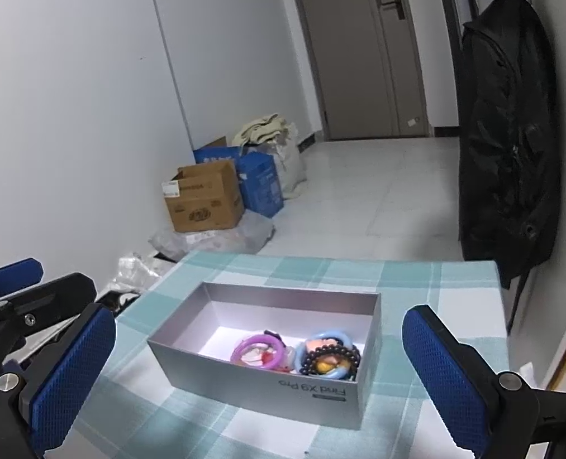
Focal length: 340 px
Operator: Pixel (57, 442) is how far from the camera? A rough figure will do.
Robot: ~6 centimetres
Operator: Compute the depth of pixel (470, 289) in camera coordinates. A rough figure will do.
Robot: ~33 centimetres
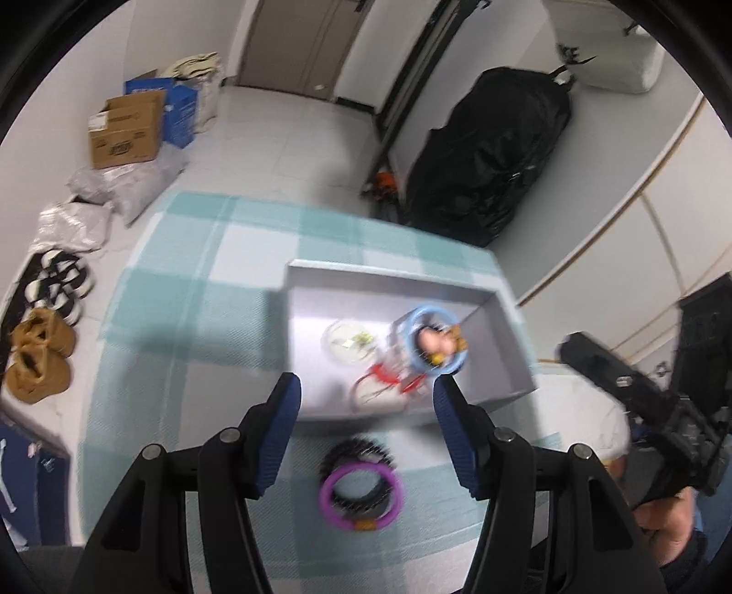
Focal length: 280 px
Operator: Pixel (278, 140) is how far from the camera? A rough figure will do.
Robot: ~119 centimetres
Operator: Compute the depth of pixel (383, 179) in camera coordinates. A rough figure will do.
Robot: ~109 centimetres
